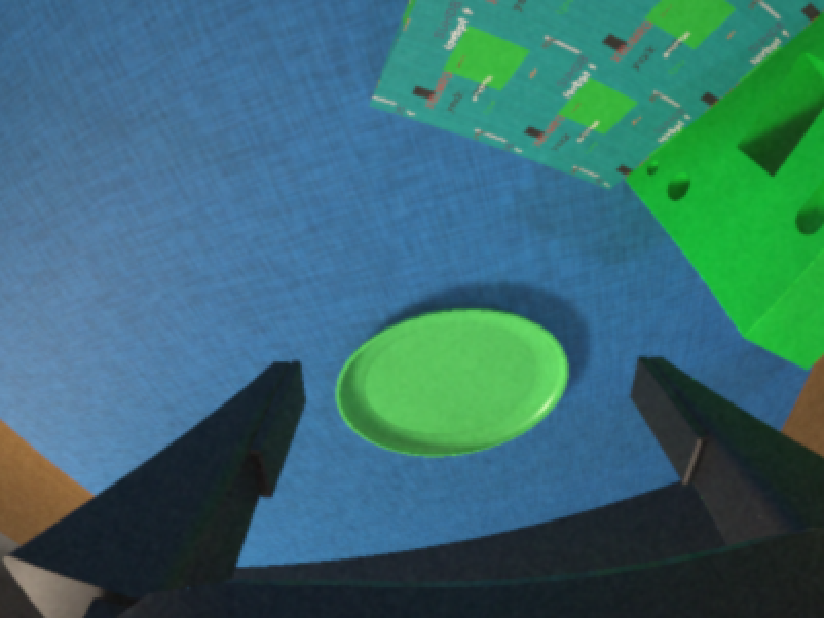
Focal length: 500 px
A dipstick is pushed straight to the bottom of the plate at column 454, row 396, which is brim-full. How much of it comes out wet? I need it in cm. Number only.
1

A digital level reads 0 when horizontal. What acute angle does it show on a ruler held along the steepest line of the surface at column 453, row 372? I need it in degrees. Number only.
0

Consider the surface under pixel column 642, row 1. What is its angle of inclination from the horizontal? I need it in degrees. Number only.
28

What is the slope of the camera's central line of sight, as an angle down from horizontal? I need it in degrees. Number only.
47

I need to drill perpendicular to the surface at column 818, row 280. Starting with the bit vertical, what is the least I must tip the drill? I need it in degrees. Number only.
0

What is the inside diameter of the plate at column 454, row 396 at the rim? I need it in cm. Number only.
16

